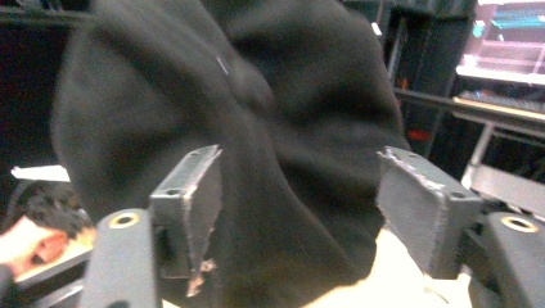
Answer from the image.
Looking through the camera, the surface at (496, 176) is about 1.46 m away.
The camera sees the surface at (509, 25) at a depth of 1.26 m.
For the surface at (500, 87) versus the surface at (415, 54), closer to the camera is the surface at (500, 87).
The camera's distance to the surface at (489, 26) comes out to 1.32 m.
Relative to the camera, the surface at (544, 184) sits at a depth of 1.44 m.
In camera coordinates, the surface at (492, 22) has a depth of 1.30 m.
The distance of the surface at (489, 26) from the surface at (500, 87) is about 0.30 m.
